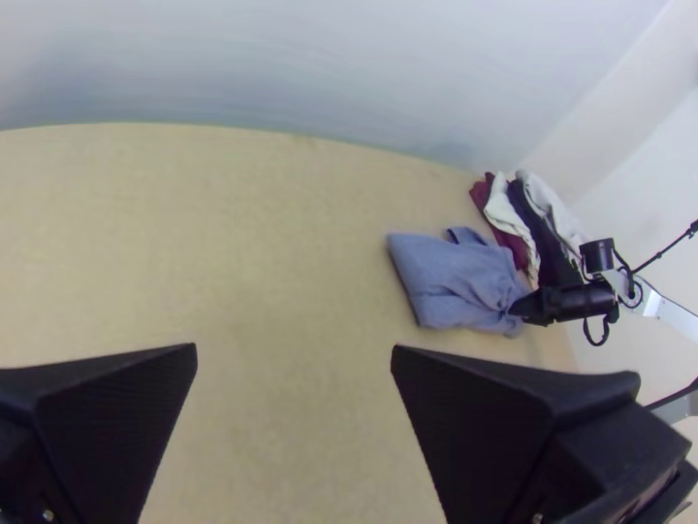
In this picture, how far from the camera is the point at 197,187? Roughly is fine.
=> The z-distance from the camera to the point at 197,187 is 38 cm.
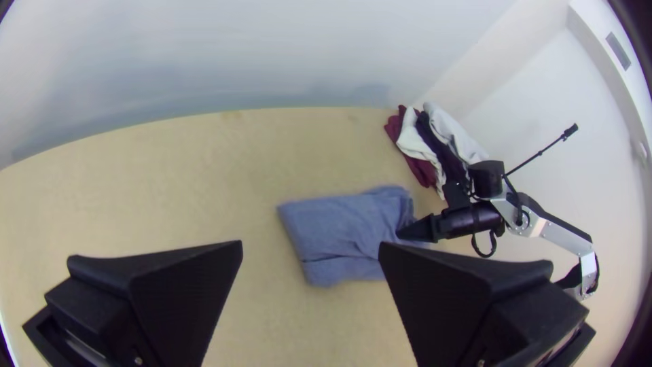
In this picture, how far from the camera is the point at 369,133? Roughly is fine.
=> The z-distance from the camera to the point at 369,133 is 59 cm.
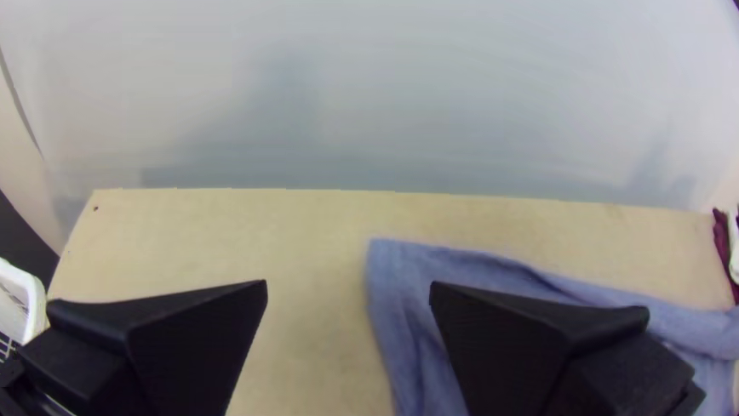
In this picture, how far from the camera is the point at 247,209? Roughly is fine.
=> The z-distance from the camera to the point at 247,209 is 22 cm.
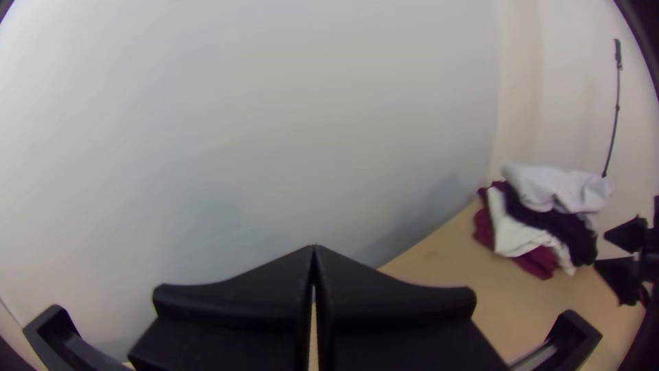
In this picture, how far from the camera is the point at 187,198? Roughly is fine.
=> The z-distance from the camera to the point at 187,198 is 33 cm.
